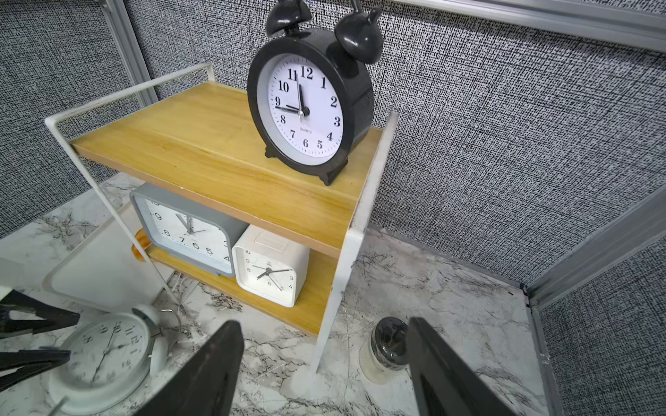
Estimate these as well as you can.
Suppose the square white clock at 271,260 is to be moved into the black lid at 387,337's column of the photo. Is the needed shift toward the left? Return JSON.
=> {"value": "no"}
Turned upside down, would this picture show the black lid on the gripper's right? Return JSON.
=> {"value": "no"}
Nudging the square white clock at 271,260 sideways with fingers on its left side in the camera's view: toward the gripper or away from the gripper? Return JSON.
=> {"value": "toward the gripper"}
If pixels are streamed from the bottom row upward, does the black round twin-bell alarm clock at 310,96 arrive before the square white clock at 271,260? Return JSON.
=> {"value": "no"}
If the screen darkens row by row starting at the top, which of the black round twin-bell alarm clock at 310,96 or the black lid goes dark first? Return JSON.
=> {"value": "the black round twin-bell alarm clock"}
